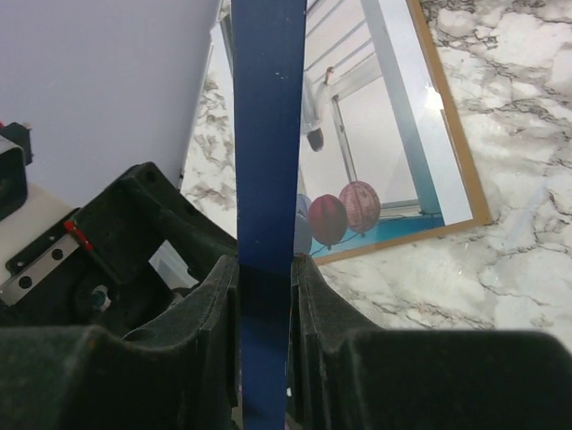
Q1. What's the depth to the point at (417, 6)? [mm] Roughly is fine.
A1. Its depth is about 370 mm.

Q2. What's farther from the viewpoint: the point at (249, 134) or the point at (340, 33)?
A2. I'd go with the point at (340, 33).

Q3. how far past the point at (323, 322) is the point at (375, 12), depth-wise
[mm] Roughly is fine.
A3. The point at (375, 12) sits 322 mm further back.

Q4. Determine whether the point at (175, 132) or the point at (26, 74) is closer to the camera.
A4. Looks like the point at (26, 74).

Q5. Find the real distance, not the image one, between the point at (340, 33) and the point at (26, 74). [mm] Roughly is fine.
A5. Around 422 mm.

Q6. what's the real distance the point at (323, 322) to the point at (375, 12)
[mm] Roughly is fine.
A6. I get 416 mm.

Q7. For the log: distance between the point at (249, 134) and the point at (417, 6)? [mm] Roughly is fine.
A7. I'd say 354 mm.

